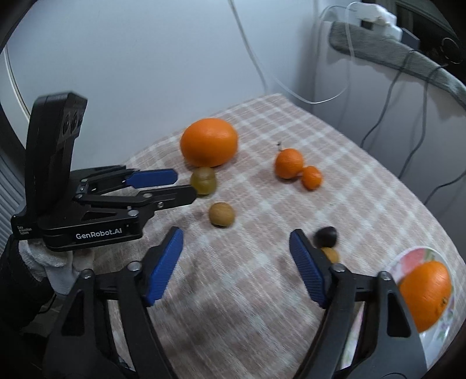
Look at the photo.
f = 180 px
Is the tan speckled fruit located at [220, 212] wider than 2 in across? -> No.
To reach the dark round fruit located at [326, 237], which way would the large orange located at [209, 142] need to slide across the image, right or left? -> right
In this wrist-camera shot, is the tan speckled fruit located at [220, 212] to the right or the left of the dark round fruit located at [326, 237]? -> left
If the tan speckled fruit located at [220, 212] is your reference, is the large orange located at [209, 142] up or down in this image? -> up
